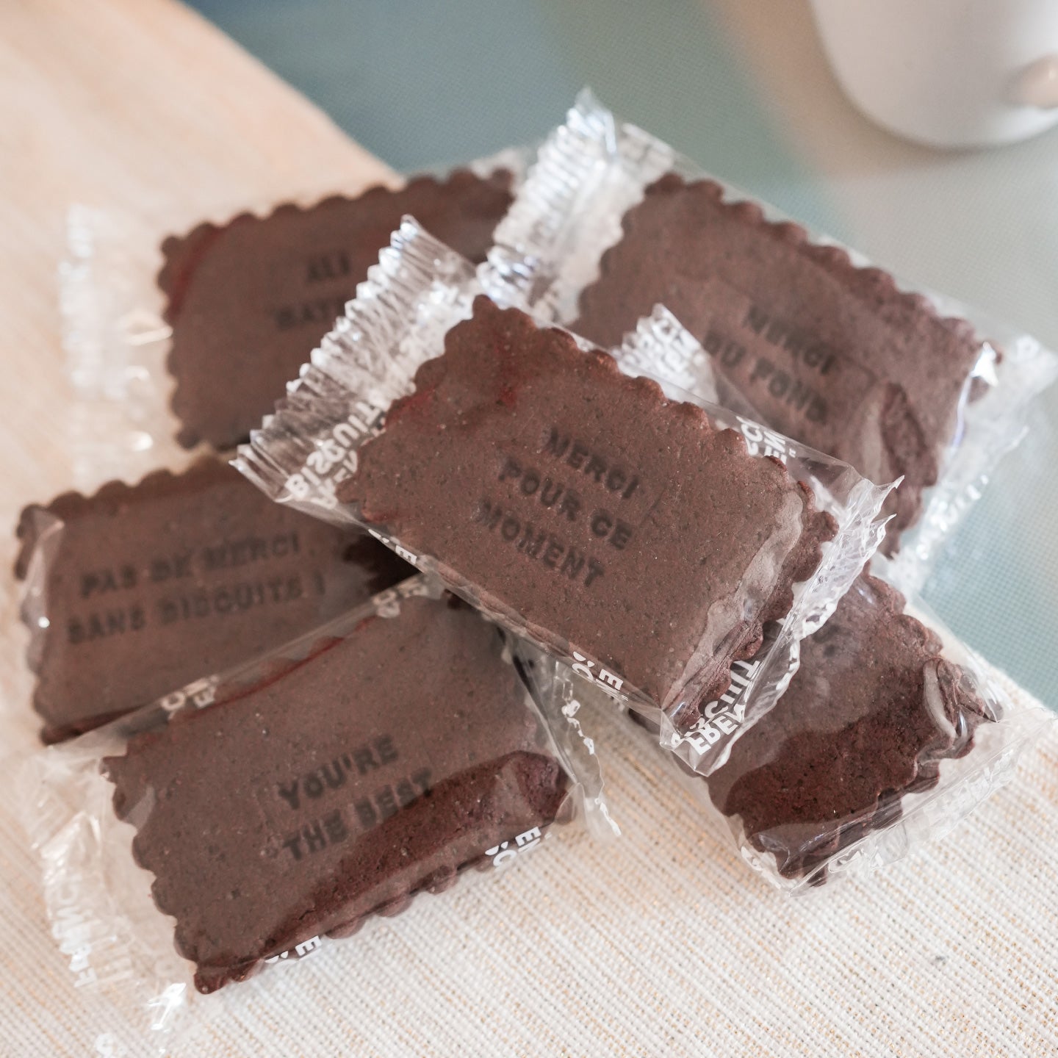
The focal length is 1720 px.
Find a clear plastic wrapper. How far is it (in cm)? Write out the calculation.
Pixel: (564, 483)
Endpoints: (305, 366), (829, 610)
Size in the image = √((829 − 305)² + (610 − 366)²) = 578 px
Physical size ≈ 8.7 cm
Distance = focal length × physical size ÷ size in the image = 1720 × 8.7 ÷ 578 = 25.9 cm
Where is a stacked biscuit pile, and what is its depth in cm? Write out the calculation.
Pixel: (507, 536)
Endpoints: (40, 677), (995, 381)
Size in the image = √((995 − 40)² + (677 − 381)²) = 1000 px
Physical size ≈ 15.6 cm
Distance = focal length × physical size ÷ size in the image = 1720 × 15.6 ÷ 1000 = 26.8 cm
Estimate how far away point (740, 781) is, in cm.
26.8
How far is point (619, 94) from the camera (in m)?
0.343
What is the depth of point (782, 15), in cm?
33.7
